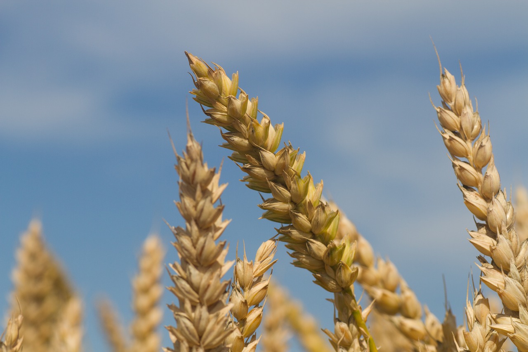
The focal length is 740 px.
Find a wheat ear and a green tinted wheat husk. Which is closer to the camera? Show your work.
Wheat ear: pixel (397, 296), depth ~ 25.4 cm
Green tinted wheat husk: pixel (286, 196), depth ~ 18.9 cm
Depths: 18.9 < 25.4
Answer: green tinted wheat husk
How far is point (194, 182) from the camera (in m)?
0.162
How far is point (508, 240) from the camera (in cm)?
19.0
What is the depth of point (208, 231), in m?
0.161
